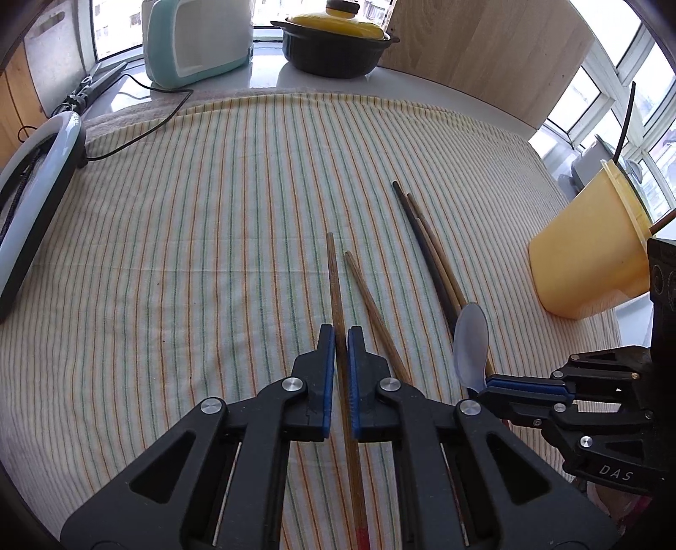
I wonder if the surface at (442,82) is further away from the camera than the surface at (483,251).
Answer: yes
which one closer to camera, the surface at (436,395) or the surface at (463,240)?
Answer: surface at (436,395)
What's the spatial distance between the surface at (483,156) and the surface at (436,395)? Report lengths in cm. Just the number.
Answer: 31
